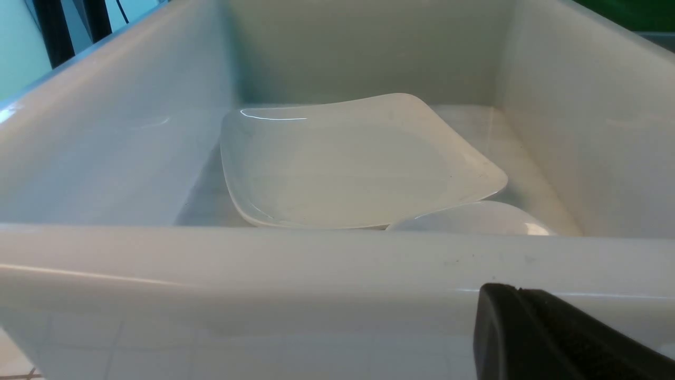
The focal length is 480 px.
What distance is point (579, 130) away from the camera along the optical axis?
40.2 centimetres

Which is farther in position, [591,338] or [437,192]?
[437,192]

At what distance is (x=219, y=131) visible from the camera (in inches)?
19.60

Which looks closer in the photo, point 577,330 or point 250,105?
point 577,330

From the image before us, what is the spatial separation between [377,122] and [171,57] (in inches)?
9.57

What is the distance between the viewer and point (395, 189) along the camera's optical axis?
42.6 centimetres

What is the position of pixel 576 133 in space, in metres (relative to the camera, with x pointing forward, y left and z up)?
(0.406, -0.201, 0.053)

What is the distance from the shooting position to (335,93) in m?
0.585

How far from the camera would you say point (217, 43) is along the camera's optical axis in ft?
1.593

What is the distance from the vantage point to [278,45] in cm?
54.6

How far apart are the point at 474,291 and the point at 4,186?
0.196 meters

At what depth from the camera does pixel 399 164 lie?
1.524 feet

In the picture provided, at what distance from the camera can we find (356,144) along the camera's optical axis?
19.50 inches

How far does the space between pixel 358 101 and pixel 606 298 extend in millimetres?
471

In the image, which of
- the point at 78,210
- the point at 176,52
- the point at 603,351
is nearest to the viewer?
the point at 603,351

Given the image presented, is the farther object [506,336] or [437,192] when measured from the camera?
[437,192]

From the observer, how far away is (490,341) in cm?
9.8

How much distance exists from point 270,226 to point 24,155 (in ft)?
0.601

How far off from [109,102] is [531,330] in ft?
0.895

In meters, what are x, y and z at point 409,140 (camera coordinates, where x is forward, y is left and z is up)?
(0.506, -0.074, 0.059)

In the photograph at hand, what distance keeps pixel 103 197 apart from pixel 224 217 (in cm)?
12.1

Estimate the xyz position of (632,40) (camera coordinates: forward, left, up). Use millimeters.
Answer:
(350, -214, 114)

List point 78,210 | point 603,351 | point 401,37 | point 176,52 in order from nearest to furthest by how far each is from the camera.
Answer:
point 603,351 → point 78,210 → point 176,52 → point 401,37
